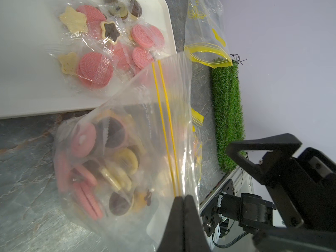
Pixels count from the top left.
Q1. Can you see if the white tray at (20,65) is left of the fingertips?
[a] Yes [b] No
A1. a

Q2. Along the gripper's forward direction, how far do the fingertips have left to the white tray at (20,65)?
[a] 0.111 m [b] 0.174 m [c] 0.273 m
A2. a

